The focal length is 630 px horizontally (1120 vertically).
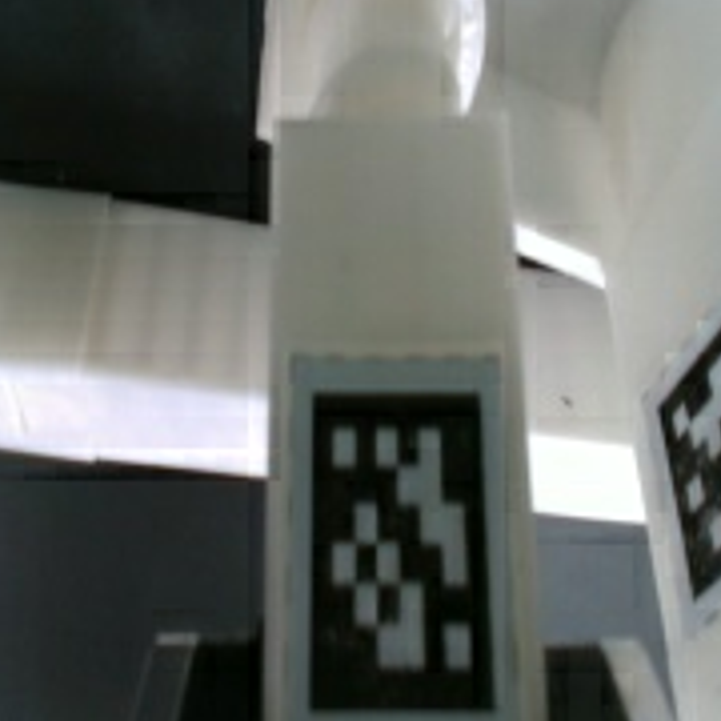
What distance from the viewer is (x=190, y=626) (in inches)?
10.34

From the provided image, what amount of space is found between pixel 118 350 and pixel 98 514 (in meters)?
0.096

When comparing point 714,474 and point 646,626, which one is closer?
point 714,474

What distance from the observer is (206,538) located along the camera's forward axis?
23.0cm

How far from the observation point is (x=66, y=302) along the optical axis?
14.0cm

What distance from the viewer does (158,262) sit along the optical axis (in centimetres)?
14.7

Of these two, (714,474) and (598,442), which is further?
(598,442)

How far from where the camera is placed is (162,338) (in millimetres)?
141

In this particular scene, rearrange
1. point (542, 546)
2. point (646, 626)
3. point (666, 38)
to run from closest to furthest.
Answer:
point (666, 38)
point (542, 546)
point (646, 626)

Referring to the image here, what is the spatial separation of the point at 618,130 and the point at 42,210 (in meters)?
0.127

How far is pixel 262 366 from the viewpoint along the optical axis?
0.469 feet

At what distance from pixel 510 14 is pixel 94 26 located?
85mm

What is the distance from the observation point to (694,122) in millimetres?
108

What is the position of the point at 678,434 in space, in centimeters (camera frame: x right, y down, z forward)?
(5.1, 0.7, 10.2)

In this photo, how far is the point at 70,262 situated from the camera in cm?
14.4

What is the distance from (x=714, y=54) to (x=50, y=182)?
0.458ft

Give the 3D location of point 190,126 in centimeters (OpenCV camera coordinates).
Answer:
(-3.8, -3.0, 14.1)

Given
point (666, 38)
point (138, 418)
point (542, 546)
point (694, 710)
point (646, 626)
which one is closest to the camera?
point (694, 710)

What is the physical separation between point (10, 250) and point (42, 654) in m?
0.170

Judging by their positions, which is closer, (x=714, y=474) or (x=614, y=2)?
(x=714, y=474)

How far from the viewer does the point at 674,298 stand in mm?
106

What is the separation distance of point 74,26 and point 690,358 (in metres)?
0.121

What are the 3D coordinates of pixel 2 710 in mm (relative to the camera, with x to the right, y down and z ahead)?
(-173, 95, 305)
